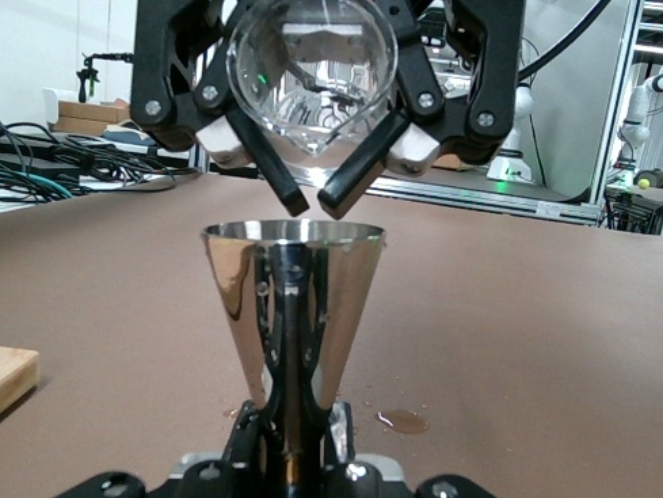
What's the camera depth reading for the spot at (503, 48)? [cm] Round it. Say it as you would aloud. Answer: twenty centimetres
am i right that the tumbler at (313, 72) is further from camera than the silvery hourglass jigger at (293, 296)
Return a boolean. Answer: true
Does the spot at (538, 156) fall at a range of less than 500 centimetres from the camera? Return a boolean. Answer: true
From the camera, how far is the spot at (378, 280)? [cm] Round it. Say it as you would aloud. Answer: fifty-seven centimetres
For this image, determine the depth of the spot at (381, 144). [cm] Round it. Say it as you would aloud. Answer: nineteen centimetres
